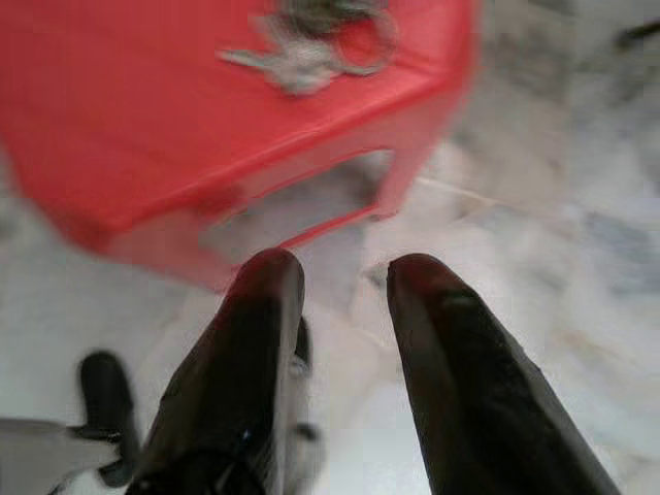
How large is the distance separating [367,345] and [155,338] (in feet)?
1.081

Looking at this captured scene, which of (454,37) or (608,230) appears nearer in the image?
(454,37)

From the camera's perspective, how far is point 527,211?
0.686 meters

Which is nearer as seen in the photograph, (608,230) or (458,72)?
(458,72)

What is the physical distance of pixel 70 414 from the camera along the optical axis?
2.084 ft

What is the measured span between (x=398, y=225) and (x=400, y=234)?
0.050ft

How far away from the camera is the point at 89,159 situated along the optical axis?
0.695ft

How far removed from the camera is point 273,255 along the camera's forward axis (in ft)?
0.387

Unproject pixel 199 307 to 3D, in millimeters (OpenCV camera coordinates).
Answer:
(-200, 105, 648)

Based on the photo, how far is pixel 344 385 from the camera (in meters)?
0.653

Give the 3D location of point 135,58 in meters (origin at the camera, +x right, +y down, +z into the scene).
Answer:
(-0.099, -0.093, 0.214)

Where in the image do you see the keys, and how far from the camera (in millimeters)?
[309, 47], 214 millimeters

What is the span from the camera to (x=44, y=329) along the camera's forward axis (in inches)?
25.16

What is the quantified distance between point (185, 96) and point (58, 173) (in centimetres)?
7.5

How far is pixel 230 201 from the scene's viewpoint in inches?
8.87

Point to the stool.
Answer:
(124,125)

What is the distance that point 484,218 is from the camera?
678 millimetres

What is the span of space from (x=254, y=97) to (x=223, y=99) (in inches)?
0.63
